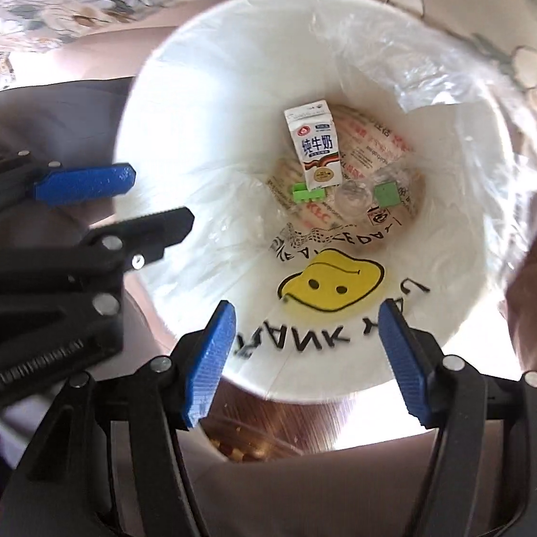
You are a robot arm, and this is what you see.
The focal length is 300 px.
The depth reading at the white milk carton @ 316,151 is 13.1 inches.
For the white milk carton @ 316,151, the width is 1.9 inches.
